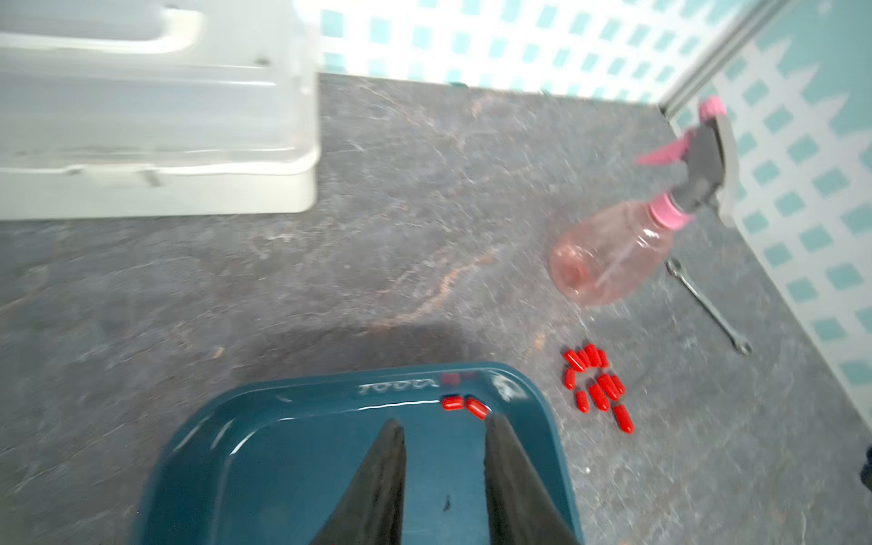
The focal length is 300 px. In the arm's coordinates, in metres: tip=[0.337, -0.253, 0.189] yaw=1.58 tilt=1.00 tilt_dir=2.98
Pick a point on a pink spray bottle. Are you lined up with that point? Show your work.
Pink spray bottle: at (610, 252)
Where the gripper would land if it went straight down: (384, 444)
Gap right in the picture ≈ 0.191 m
Gap up in the picture ≈ 0.148 m
Picture right, in the arm's axes = (cos(yaw), sin(yaw)) = (cos(1.58), sin(1.58)) = (-0.009, 1.000)
Picture up, in the arm's axes = (-sin(yaw), cos(yaw)) = (-1.000, -0.009)
Move = gap right × picture right + gap up × picture up = 0.191 × (-0.009, 1.000) + 0.148 × (-1.000, -0.009) = (-0.150, 0.190) m
Target = tip + move = (0.337, -0.253) + (-0.150, 0.190) = (0.187, -0.063) m
Length of the move = √((-0.150)² + 0.190²) = 0.242 m
Lined up (within 0.02 m)? 0.242 ≥ 0.02, so no
